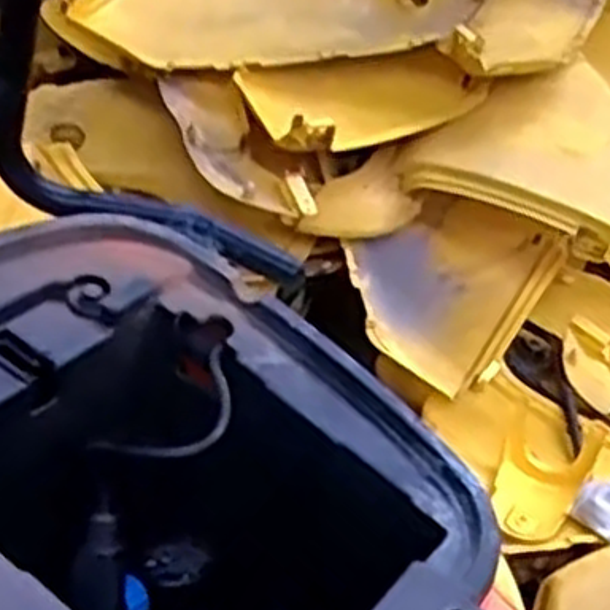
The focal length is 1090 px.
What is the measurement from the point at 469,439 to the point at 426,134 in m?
0.407

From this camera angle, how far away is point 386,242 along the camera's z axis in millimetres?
1412

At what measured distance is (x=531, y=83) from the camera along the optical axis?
140.6 cm

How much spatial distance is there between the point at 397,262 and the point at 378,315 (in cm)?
10.6

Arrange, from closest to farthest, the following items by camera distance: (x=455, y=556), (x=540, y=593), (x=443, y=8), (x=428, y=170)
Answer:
(x=455, y=556), (x=540, y=593), (x=428, y=170), (x=443, y=8)

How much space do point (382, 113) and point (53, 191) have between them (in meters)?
0.898

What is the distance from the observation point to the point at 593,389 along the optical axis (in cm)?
139.6

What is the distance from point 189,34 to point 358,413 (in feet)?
3.092

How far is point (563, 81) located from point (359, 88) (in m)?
0.267

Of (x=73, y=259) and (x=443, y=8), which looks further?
(x=443, y=8)

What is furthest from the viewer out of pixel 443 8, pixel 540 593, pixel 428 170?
pixel 443 8

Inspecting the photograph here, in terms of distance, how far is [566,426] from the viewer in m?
1.316

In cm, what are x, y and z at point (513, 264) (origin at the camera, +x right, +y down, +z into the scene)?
(27.7, -5.4, 143.8)

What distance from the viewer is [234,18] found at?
1479mm

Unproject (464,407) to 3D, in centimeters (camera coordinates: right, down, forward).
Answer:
(19.0, 12.2, 129.2)

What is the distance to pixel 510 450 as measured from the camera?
1.270m

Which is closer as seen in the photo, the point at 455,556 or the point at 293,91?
the point at 455,556

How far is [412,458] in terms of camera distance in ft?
1.832

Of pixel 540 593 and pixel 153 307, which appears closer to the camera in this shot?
pixel 153 307

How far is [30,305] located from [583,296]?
1103 millimetres

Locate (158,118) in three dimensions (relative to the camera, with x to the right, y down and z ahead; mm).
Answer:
(-207, -263, 1565)

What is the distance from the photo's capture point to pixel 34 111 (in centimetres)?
146.2

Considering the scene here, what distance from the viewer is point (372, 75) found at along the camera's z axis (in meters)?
1.468
